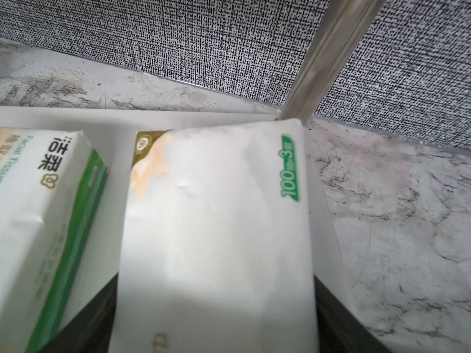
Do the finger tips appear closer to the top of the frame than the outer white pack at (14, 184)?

No.

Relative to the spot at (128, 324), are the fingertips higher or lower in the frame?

Higher.

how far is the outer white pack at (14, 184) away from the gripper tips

4.4 inches.

